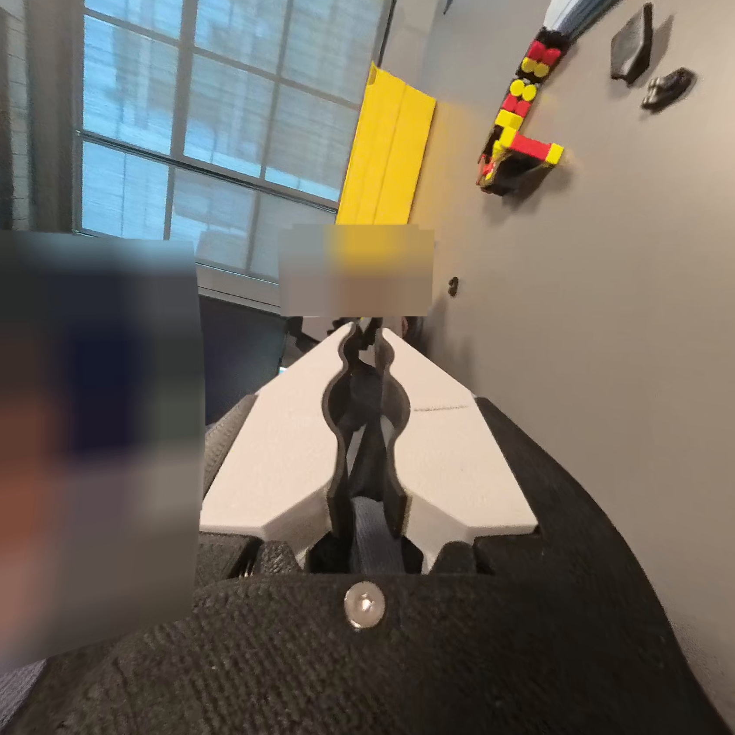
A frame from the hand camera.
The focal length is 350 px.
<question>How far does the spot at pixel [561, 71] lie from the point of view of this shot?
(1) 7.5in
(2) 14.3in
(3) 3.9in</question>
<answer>1</answer>
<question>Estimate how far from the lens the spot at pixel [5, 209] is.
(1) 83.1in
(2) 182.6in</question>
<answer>1</answer>
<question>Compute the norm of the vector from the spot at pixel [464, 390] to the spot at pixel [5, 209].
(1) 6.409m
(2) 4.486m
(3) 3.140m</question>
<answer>3</answer>
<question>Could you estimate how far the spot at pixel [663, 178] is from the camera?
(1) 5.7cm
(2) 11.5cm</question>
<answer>2</answer>
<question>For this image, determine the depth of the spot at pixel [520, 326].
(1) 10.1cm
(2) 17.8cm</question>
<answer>2</answer>
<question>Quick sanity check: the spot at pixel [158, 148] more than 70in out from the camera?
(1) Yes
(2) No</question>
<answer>1</answer>
